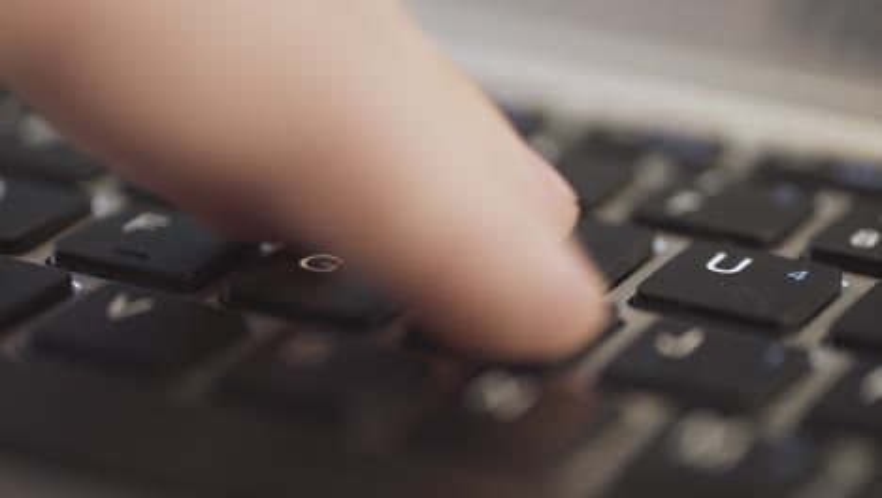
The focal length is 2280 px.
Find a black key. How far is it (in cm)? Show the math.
Pixel: (136, 331)
Opposite edges: (34, 332), (245, 331)
Apparent size = √((245 − 34)² + (332 − 331)²) = 211 px
Physical size ≈ 1.6 cm
Depth = focal length × physical size ÷ apparent size = 2280 × 1.6 ÷ 211 = 17.3 cm
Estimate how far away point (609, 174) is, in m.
0.23
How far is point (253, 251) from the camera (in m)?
0.20
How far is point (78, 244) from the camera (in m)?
0.20
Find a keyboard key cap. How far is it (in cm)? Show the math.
Pixel: (332, 381)
Opposite edges: (225, 376), (436, 387)
Apparent size = √((436 − 225)² + (387 − 376)²) = 211 px
Physical size ≈ 1.6 cm
Depth = focal length × physical size ÷ apparent size = 2280 × 1.6 ÷ 211 = 17.3 cm
